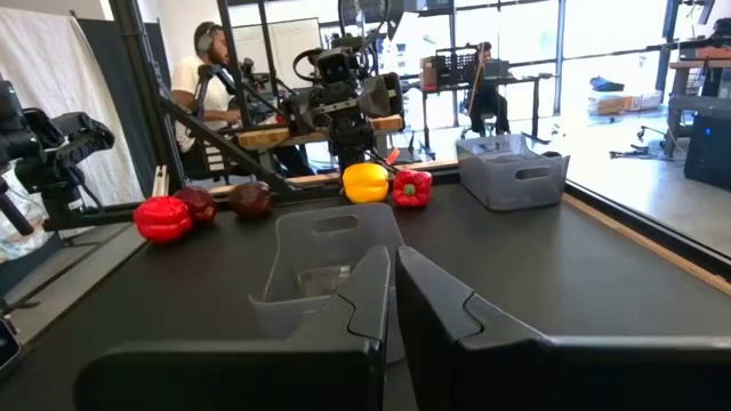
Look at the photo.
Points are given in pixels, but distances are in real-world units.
the spot at (x=65, y=134) → the spot at (x=503, y=30) length	391.6 centimeters.
range delta the spot at (x=503, y=30) minus the spot at (x=65, y=134)	293.1 centimeters.
camera-to-spot at (x=42, y=27) distance	259.3 centimeters.
depth of the spot at (x=512, y=98)	367.1 centimeters.
estimated depth of the spot at (x=181, y=106)	75.8 centimeters.
viewer distance to the spot at (x=609, y=222)	52.0 centimeters.
the spot at (x=609, y=222) distance from the spot at (x=609, y=217)	1.5 centimeters.
